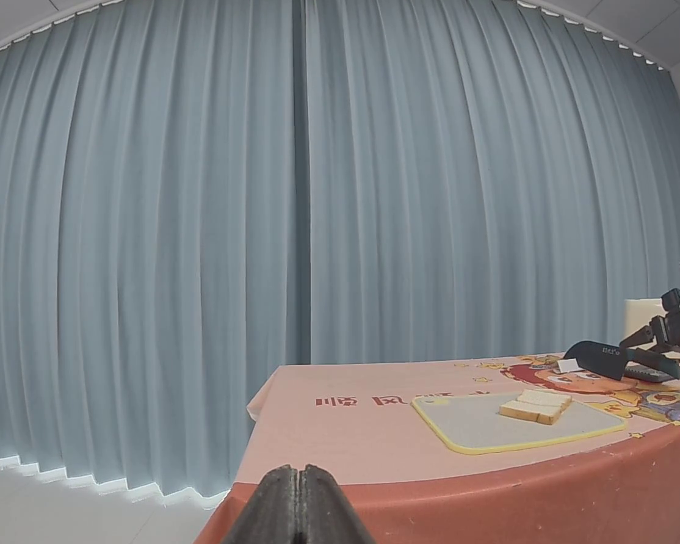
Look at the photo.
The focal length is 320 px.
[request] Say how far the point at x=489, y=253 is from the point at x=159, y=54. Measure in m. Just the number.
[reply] 1.905
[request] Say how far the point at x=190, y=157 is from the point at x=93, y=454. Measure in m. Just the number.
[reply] 1.478
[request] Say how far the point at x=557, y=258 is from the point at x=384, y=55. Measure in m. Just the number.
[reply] 1.302
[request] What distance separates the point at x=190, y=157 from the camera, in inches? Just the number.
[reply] 51.1
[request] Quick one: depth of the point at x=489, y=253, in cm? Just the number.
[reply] 141.1
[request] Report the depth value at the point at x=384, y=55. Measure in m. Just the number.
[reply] 1.482
